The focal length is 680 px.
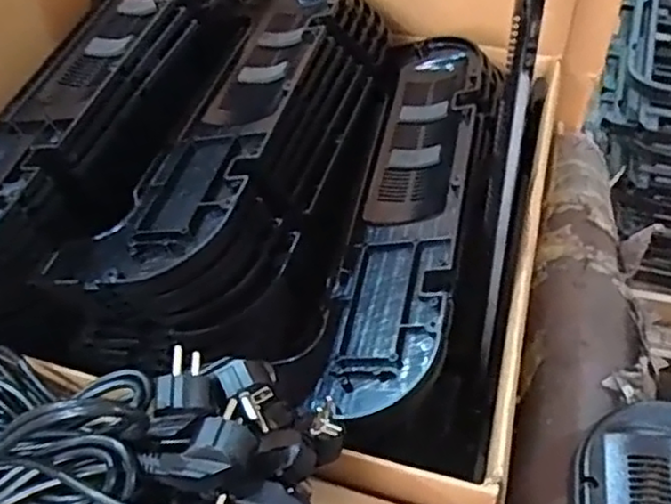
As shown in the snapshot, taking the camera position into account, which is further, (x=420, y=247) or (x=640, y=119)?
(x=640, y=119)

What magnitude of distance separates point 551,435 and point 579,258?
20.7 cm

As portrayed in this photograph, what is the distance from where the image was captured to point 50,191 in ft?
1.847

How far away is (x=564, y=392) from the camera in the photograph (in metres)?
0.626

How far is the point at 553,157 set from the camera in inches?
32.29

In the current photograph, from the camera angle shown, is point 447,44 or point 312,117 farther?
point 447,44

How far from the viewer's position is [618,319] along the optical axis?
0.679 m

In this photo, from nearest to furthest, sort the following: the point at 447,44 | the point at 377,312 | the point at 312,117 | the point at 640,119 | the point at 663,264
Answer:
the point at 377,312 → the point at 312,117 → the point at 447,44 → the point at 640,119 → the point at 663,264

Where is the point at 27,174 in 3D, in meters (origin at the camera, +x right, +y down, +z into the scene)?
(-0.250, -0.062, 0.553)

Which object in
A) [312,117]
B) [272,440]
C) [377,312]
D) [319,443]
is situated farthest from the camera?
[312,117]

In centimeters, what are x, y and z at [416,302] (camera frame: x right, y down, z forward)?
(6.8, 4.2, 56.9)

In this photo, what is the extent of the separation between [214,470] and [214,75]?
48.4 cm

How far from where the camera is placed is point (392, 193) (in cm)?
68.8

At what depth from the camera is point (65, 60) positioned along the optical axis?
698mm

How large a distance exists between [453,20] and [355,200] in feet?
0.942

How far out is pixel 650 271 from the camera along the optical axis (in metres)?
1.618

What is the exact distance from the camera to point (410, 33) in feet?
2.781

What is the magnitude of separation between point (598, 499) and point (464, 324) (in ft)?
0.625

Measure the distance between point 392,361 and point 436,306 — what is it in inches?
2.29

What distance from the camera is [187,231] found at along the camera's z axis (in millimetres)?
538

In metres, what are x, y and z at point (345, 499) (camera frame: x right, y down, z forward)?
(0.008, 0.185, 0.513)

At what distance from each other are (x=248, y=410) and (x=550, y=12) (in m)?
0.590
